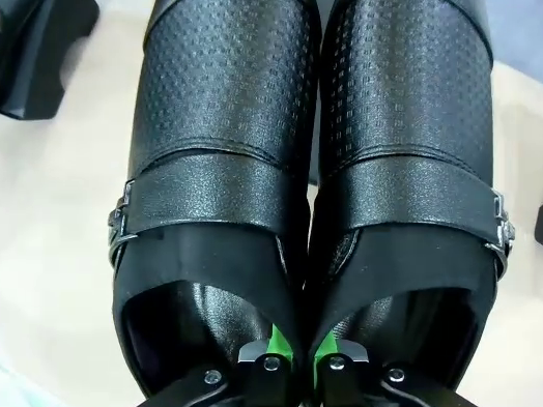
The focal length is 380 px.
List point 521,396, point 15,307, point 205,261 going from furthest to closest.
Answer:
point 15,307 → point 521,396 → point 205,261

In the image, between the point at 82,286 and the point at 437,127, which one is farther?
the point at 82,286

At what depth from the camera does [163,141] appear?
0.120 meters

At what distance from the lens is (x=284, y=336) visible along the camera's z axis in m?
0.107

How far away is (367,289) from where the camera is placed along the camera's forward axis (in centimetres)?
10.1

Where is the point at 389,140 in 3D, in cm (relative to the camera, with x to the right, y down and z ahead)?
(3.6, -2.0, 11.2)

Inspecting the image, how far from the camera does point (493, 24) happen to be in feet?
3.915

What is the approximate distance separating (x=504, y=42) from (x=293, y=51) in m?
1.498

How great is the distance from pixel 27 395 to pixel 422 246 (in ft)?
2.584

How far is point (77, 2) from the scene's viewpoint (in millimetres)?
381

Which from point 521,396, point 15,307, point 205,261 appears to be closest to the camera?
point 205,261

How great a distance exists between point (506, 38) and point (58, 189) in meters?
1.541

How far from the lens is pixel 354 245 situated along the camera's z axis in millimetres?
108

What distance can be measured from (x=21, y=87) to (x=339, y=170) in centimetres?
42.2

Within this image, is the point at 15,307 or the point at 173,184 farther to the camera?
the point at 15,307

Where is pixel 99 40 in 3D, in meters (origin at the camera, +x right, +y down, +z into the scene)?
(-0.229, -0.216, 0.434)

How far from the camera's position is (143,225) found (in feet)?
0.368

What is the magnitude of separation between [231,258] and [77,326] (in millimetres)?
414

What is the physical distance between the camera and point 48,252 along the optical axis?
0.426 meters

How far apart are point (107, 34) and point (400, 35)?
1.454 feet

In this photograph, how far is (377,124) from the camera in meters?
0.115

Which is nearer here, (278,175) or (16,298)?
(278,175)

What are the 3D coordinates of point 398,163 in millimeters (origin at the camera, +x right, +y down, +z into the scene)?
(38, -12, 108)
